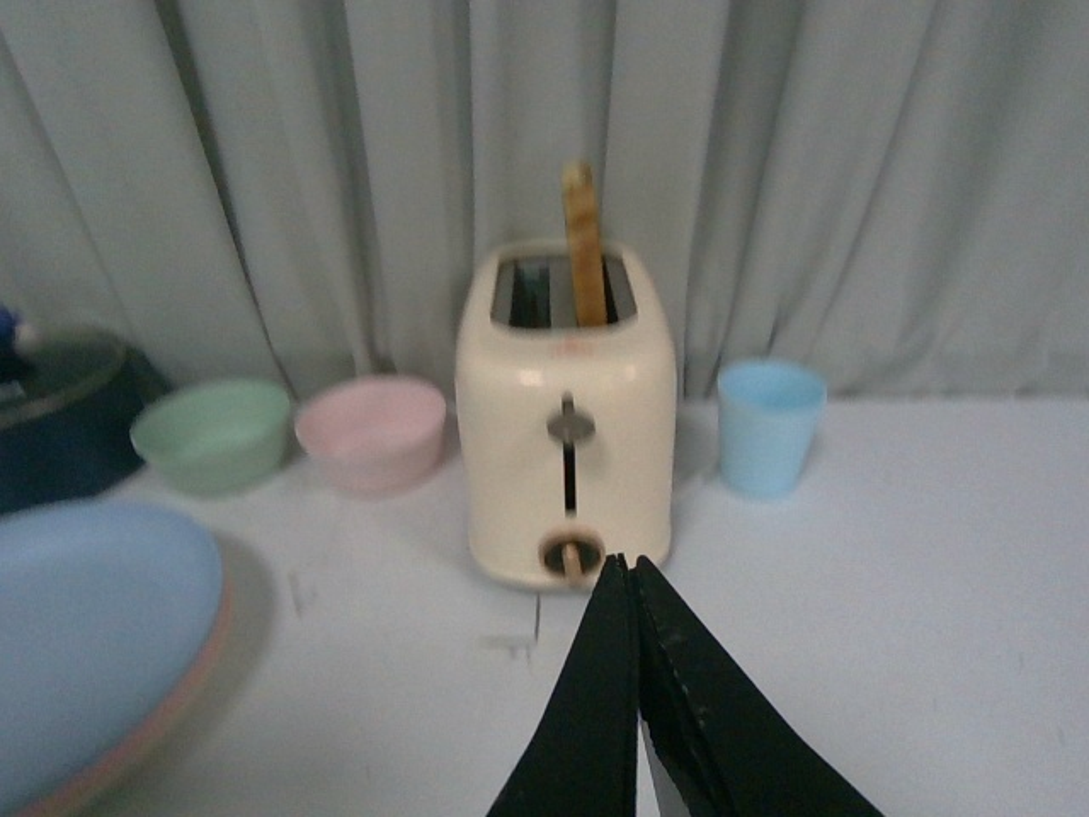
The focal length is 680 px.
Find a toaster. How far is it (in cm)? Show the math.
Pixel: (565, 404)
Opposite edges: (458, 415), (674, 415)
Apparent size = 674 - 458 = 216 px
True size ≈ 12.3 cm
Depth = focal length * true size / apparent size = 680 * 12.3 / 216 = 38.7 cm
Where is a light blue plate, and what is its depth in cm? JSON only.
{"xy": [111, 586], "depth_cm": 44.0}
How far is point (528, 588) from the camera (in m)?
0.436
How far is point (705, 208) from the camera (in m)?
0.519
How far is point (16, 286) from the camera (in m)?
0.563
